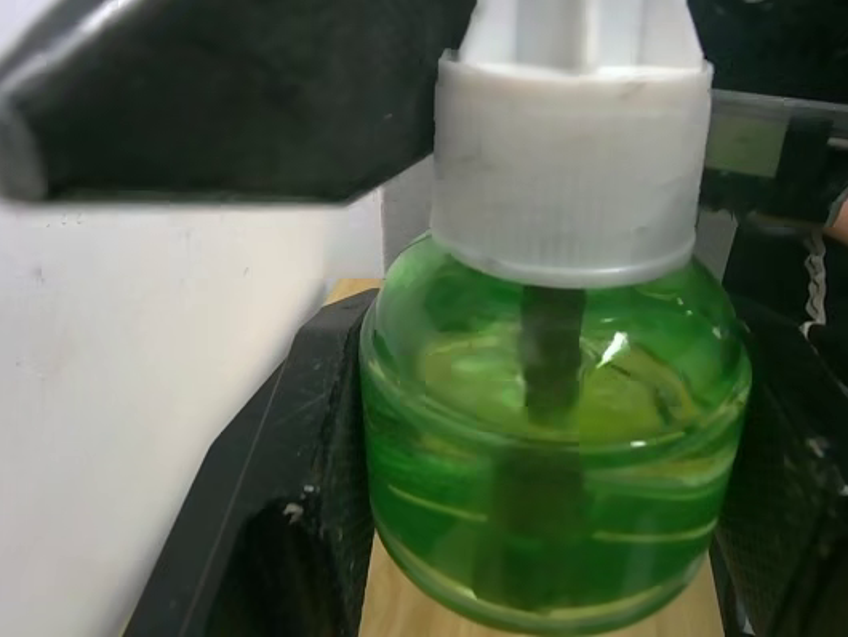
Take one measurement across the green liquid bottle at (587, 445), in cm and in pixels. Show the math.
Physical size ≈ 3.8 cm
Edges: (366, 424), (731, 459)
Size in the image = √((731 − 366)² + (459 − 424)²) = 367 px
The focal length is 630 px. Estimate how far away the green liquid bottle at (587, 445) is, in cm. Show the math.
Depth = focal length × physical size / size in the image = 630 × 3.8 / 367 = 6.5 cm
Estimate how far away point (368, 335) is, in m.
0.07
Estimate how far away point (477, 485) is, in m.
0.06
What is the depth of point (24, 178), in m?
0.05
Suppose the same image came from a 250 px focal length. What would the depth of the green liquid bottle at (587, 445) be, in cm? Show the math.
Depth = focal length × physical size / size in the image = 250 × 3.8 / 367 = 2.6 cm
